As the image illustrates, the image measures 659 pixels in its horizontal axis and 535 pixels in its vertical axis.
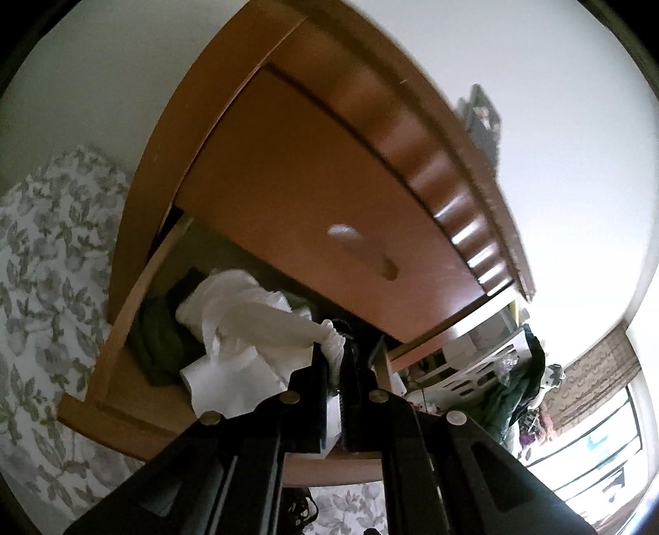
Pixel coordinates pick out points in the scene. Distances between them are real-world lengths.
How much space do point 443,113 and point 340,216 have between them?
127 millimetres

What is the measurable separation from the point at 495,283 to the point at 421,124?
242mm

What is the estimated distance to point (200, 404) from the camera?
187 mm

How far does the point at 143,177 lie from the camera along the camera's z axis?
0.165 metres

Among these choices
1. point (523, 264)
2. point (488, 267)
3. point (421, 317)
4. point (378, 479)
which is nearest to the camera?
point (378, 479)

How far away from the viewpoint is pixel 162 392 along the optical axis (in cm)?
18.2

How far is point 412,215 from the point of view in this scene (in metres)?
0.224

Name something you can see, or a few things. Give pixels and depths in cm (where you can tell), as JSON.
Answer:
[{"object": "bright window", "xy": [597, 448]}, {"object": "white cloth", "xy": [255, 317]}, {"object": "dark green garment", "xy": [158, 337], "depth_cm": 18.7}, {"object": "white cut-out stand", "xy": [477, 370]}, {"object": "wooden dresser", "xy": [288, 197], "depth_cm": 20.6}, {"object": "recessed handle", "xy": [363, 251], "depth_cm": 25.1}]

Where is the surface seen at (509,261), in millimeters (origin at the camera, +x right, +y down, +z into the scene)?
(223, -26, 253)

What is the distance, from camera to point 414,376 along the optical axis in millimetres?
876

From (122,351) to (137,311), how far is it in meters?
0.041

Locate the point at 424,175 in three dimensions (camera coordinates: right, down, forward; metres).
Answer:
(0.082, -0.092, 0.193)

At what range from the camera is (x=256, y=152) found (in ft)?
0.574

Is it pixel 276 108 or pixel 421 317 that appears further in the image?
pixel 421 317

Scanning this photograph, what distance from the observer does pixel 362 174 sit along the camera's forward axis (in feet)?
0.639

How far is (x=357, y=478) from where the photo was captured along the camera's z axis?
0.549ft

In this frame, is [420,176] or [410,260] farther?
[410,260]
